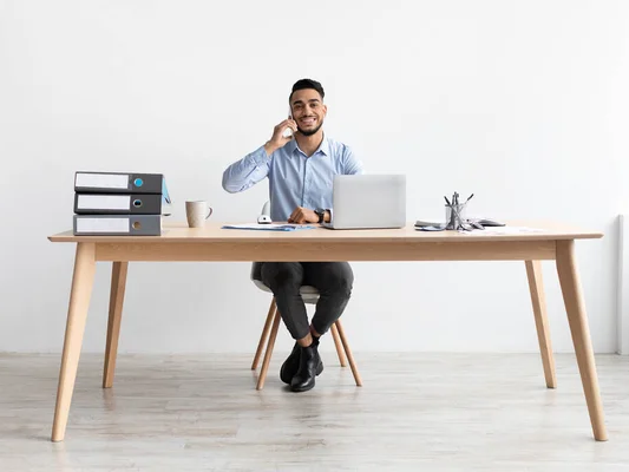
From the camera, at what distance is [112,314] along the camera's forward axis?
3107mm

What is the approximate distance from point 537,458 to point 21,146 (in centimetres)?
278

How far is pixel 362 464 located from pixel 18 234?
92.0 inches

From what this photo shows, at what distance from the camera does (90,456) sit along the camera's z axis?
2.33 meters

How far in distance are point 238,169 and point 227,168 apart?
0.40 metres

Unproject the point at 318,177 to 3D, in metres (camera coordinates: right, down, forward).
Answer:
(0.01, -0.25, 3.32)

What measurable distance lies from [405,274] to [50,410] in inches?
70.6

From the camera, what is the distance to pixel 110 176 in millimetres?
2440

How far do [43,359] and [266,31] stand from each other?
6.18ft

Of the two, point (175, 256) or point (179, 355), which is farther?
point (179, 355)

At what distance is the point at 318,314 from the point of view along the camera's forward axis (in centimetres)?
307

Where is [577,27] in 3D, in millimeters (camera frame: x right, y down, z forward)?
(1252, -991, 3784)

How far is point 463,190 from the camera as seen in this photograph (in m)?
3.84

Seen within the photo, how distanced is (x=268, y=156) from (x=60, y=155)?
124 centimetres

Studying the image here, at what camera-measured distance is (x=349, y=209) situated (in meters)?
2.61

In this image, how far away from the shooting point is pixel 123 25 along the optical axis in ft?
12.4

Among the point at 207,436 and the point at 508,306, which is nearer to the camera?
the point at 207,436

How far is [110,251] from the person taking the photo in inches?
97.4

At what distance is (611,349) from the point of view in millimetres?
3865

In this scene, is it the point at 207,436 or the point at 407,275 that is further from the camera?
the point at 407,275

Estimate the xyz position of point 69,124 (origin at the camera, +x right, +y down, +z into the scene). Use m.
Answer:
(-1.19, -0.54, 3.80)
